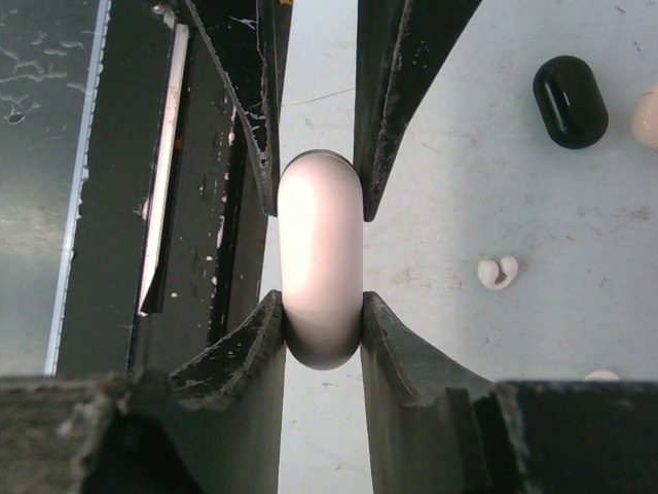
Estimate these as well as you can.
(1) Depth of the spot at (412, 187) from the viewer? Answer in inches. Round it. Don't use digits.
Solution: thirteen inches
(2) Depth of the spot at (125, 267) from the viewer? Answer in inches. Round it. Don't use digits.
Solution: thirteen inches
(3) Depth of the spot at (194, 316) from the viewer? Answer in inches. Round it. Don't use digits.
Solution: thirteen inches
(4) Depth of the spot at (446, 90) from the viewer? Answer in inches. Round it. Don't use digits.
Solution: thirteen inches
(5) Depth of the spot at (162, 197) from the viewer? Answer in inches. Round it. Don't use digits.
Solution: fourteen inches
(6) Depth of the spot at (361, 382) from the viewer? Answer in inches. Round it. Don't use digits.
Solution: thirteen inches
(7) Please report the distance between the lens and the spot at (213, 435). Answer in inches. Round it. Don't use digits.
Solution: two inches
(8) How far is the spot at (412, 187) from the spot at (194, 316)? Answer in inches. Round it. Don't use digits.
Solution: seven inches
